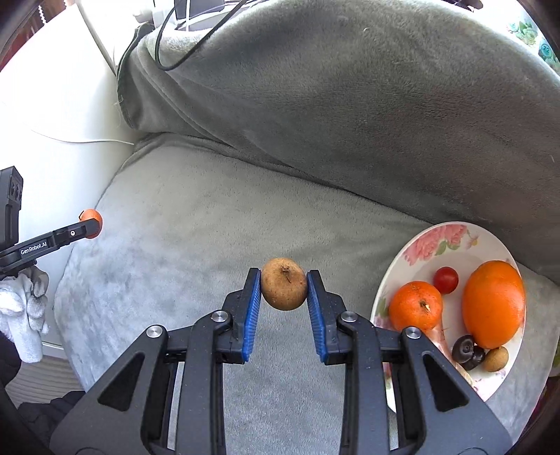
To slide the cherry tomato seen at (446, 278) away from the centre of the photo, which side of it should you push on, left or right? left
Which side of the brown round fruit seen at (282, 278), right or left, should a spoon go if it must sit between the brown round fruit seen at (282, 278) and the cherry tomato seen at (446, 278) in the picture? right
